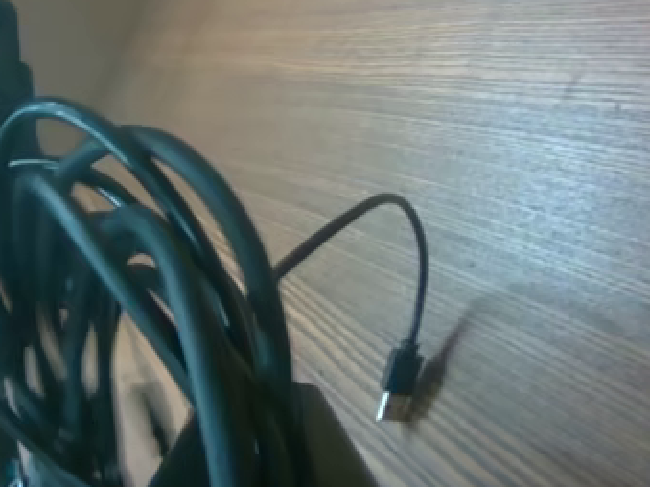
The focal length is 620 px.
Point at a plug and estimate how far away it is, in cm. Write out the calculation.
Position in the image: (403, 365)
Endpoints: (391, 421), (408, 342)
Size in pixels = √((408 - 391)² + (421 - 342)²) = 81 px
True size ≈ 3.4 cm
Distance = focal length × true size / size in pixels = 620 × 3.4 / 81 = 26.0 cm
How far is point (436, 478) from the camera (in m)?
0.236
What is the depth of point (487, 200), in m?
0.266
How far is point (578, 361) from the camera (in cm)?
21.0
